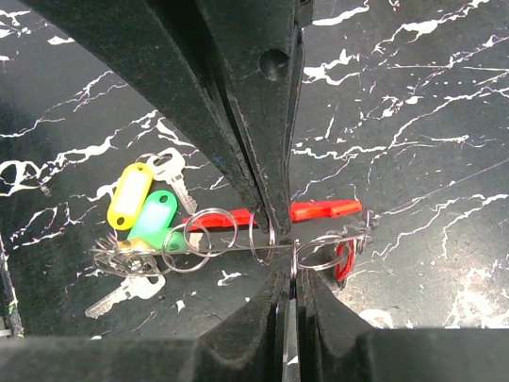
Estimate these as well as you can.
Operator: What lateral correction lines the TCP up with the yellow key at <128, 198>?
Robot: Left 0.11 metres.
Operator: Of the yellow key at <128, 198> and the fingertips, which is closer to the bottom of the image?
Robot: The fingertips.
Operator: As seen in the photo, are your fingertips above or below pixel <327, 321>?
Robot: Above.
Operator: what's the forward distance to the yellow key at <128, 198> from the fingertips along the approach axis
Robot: Approx. 0.09 metres.
